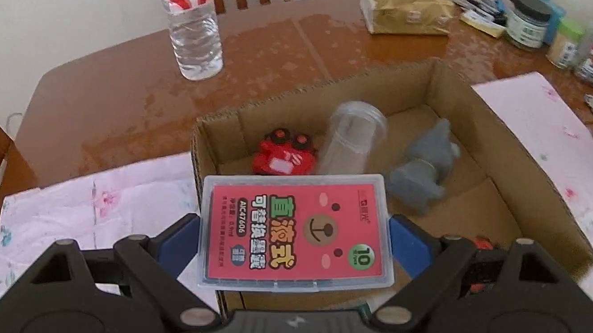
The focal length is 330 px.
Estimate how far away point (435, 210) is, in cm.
26.1
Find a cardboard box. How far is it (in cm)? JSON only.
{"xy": [501, 197], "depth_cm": 25.8}
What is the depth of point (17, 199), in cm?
29.9
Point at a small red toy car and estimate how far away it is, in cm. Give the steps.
Position in the image: (285, 155)
Endpoints: (259, 151), (315, 151)
Span in pixels = 315 − 259 = 56 px
Actual span ≈ 4.8 cm
Distance from the camera = focal length × actual span ÷ span in pixels = 330 × 4.8 ÷ 56 = 28.3 cm
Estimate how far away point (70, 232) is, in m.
0.27
